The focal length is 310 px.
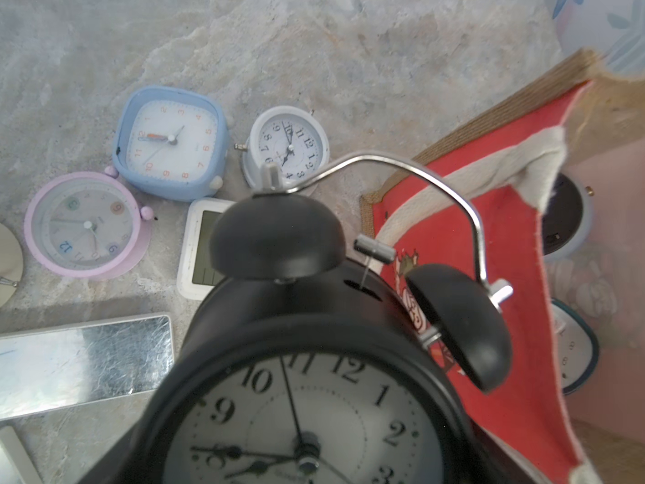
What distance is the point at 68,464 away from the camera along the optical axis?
0.247m

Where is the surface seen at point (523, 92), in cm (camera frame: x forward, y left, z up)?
(16.8, -10.8, 7.6)

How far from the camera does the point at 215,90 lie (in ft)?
1.087

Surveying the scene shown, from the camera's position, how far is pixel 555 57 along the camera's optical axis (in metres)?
0.505

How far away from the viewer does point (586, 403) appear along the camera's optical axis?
11.72 inches

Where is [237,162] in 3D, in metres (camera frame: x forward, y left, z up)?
(0.325, 0.092, 0.080)

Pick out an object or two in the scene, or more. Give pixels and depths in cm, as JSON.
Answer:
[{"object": "teal-rimmed clock", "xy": [575, 345], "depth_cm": 29.0}, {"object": "pink round clock", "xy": [84, 224], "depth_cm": 25.1}, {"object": "white digital clock", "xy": [199, 250], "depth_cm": 27.4}, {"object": "blue square clock", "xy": [171, 144], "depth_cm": 27.7}, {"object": "canvas bag", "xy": [513, 227], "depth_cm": 14.0}, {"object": "mirrored slab", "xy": [49, 367], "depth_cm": 23.4}]

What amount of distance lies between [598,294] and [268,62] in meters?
0.403

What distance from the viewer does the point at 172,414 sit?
0.067m

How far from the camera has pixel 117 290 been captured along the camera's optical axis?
0.904 ft

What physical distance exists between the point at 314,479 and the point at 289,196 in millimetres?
73

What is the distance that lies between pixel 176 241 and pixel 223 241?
0.241 m

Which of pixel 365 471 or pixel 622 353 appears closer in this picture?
pixel 365 471

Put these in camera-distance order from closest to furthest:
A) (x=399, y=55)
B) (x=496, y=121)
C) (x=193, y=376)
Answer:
(x=193, y=376) → (x=496, y=121) → (x=399, y=55)

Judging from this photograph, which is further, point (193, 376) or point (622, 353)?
point (622, 353)

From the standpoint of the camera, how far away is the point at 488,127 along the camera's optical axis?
7.50 inches

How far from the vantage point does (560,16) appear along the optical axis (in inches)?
22.04

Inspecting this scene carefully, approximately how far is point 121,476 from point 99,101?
0.339m
